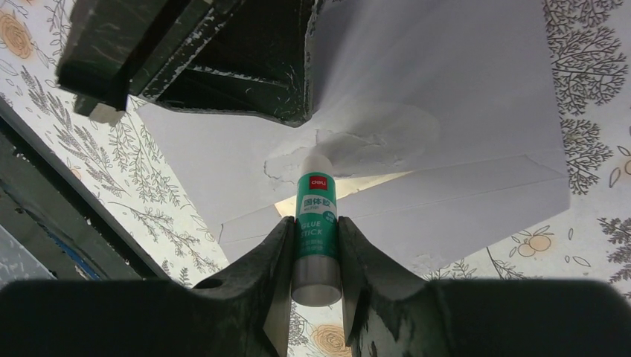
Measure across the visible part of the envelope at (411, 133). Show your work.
Real size ≈ 23.2 cm
Edge pixels: (152, 133), (560, 133)
Size in pixels = 560 − 152 = 408 px
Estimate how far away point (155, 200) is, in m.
0.25
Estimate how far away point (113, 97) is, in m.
0.08
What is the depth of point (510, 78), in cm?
13.8
